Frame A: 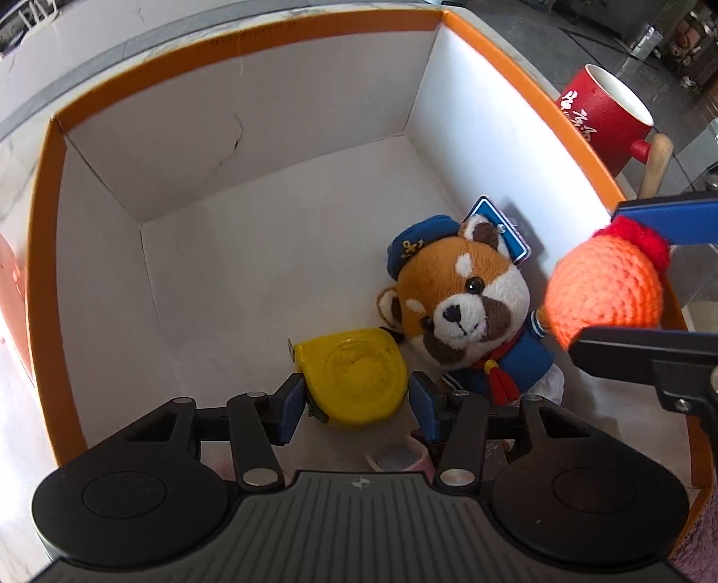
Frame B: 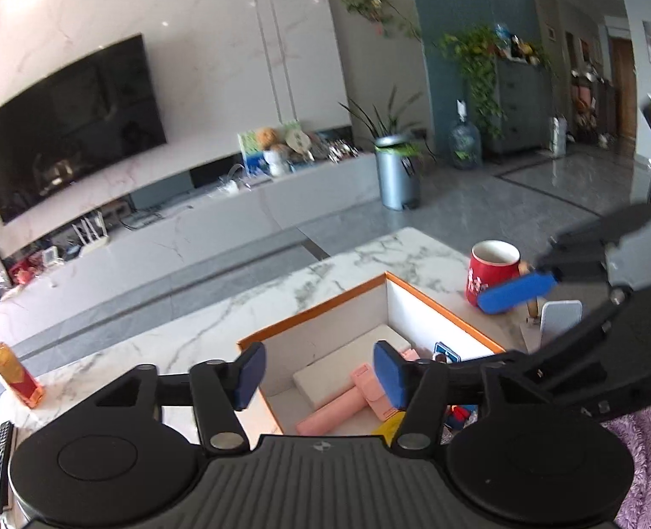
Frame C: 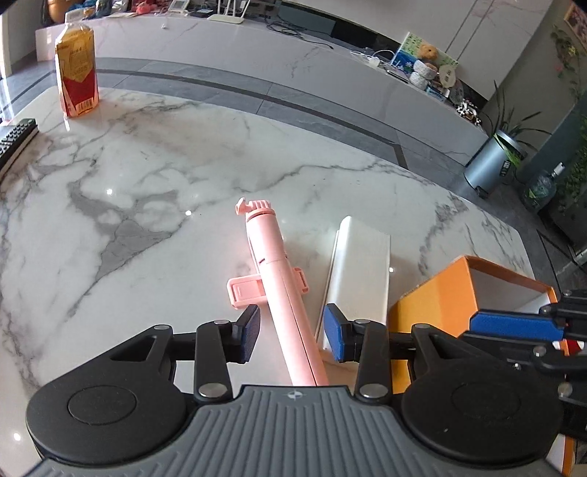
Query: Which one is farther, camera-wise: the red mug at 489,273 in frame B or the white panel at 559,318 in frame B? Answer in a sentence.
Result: The red mug sits farther back.
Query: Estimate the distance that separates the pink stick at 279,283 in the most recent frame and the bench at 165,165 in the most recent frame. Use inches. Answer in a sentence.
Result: It comes to 8.1 inches.
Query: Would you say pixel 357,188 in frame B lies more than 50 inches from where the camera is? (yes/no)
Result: Yes
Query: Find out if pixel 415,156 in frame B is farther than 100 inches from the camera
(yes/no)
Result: No
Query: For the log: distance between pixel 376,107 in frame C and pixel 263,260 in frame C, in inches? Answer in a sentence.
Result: The distance is about 59.8 inches.
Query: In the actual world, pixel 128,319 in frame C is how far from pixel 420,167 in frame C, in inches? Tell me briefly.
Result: Roughly 58.1 inches.
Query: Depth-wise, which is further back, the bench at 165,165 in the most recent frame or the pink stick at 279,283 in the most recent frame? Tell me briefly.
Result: The bench, by depth.
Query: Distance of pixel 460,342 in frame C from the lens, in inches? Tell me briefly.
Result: Estimated at 3.1 inches.
